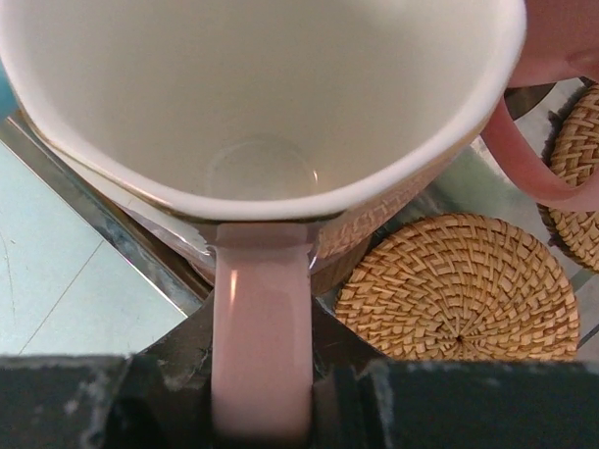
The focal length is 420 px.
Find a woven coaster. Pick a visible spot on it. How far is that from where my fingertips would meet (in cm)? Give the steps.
Where the fingertips would meet: pixel (262, 283), depth ≈ 14.9 cm
Woven coaster: pixel (458, 291), depth ≈ 18.3 cm
Forward = object depth − fingertip depth = 18.3 − 14.9 = 3.4 cm
Right of the fingertips ≈ 8.5 cm
Down from the fingertips ≈ 0.7 cm
Distance = √(forward² + right² + down²) = √(3.4² + 8.5² + 0.7²) = 9.2 cm
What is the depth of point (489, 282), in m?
0.18
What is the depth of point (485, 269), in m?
0.18
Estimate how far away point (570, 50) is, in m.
0.09
